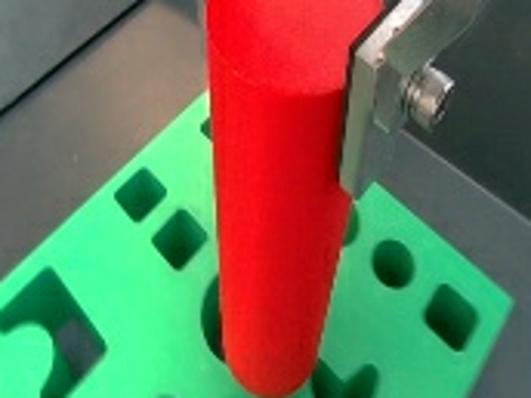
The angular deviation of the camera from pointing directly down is 37 deg.
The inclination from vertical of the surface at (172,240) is 2 deg.
